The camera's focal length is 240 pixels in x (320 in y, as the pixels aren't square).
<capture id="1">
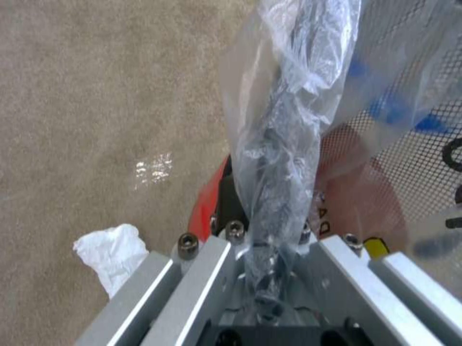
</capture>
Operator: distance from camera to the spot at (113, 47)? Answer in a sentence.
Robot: The spot at (113, 47) appears at a camera distance of 49.7 cm.
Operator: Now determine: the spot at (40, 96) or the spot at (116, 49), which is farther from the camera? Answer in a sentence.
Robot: Depth comparison of the spot at (40, 96) and the spot at (116, 49): the farther is the spot at (116, 49).
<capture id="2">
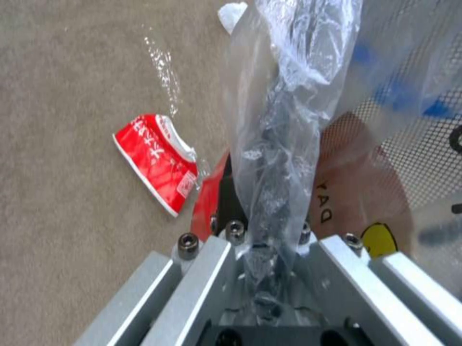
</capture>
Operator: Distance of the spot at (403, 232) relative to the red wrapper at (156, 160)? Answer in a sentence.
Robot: Measured point to point, the red wrapper at (156, 160) and the spot at (403, 232) are 38.5 cm apart.
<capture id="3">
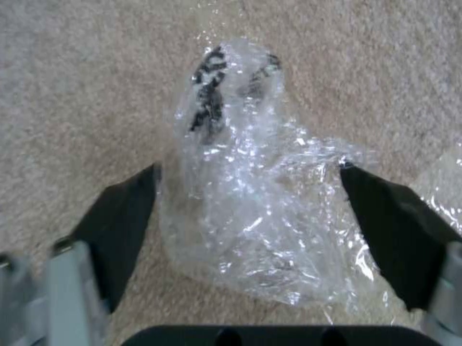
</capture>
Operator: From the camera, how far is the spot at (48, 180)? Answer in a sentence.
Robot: The distance between the lens and the spot at (48, 180) is 14.3 cm.
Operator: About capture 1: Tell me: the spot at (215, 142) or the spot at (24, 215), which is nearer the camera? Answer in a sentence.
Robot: Of the spot at (24, 215) and the spot at (215, 142), the one nearer the lens is the spot at (24, 215).
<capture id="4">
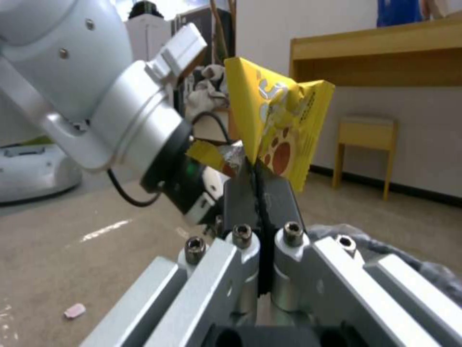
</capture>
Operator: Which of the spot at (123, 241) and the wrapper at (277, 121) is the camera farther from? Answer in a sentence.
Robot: Measured from the camera, the farther of the spot at (123, 241) and the wrapper at (277, 121) is the spot at (123, 241).
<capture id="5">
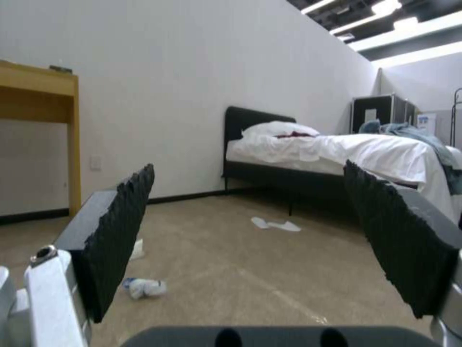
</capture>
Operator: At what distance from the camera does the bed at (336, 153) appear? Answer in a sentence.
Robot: The bed at (336, 153) sits 182.9 cm from the camera.
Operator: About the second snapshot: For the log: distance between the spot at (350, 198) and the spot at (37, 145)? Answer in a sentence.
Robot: The segment joining the spot at (350, 198) and the spot at (37, 145) has a length of 51.0 cm.
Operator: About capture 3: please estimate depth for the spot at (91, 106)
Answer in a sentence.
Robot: The image puts the spot at (91, 106) at a depth of 15.5 cm.
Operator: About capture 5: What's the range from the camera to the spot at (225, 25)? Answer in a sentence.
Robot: The depth of the spot at (225, 25) is 283.2 cm.
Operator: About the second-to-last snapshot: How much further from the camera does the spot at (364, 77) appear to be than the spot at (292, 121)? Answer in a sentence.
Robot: The front-to-back separation from the spot at (292, 121) back to the spot at (364, 77) is 153.1 cm.
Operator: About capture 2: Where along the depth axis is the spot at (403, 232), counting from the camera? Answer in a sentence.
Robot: The distance from the camera to the spot at (403, 232) is 20.0 cm.
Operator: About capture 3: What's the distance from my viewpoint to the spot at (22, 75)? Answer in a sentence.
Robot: Along the camera's viewing axis, the spot at (22, 75) is 15.3 cm out.
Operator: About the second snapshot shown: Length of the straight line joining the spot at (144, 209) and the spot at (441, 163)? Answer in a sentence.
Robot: The spot at (144, 209) and the spot at (441, 163) are 42.8 cm apart.
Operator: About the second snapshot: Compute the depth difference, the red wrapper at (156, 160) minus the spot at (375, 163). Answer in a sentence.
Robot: Relative to the spot at (375, 163), the red wrapper at (156, 160) is further back by 23.7 cm.
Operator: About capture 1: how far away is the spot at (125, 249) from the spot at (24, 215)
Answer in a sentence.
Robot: The spot at (125, 249) lies at a distance from the spot at (24, 215) of about 16.5 cm.
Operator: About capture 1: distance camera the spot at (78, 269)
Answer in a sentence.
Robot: The distance from the camera to the spot at (78, 269) is 38.0 cm.
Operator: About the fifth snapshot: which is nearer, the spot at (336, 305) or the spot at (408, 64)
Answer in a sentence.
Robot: Between the spot at (336, 305) and the spot at (408, 64), the one that comes first in depth is the spot at (336, 305).
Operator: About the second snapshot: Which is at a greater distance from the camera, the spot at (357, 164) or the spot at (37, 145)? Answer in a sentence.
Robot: Looking at the spot at (357, 164) and the spot at (37, 145), the one further back is the spot at (37, 145).
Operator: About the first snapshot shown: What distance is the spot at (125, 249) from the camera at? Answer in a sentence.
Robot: The image puts the spot at (125, 249) at a depth of 38.7 cm.
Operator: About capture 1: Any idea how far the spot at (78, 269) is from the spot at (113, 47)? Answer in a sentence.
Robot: The Euclidean distance from the spot at (78, 269) to the spot at (113, 47) measures 33.9 cm.
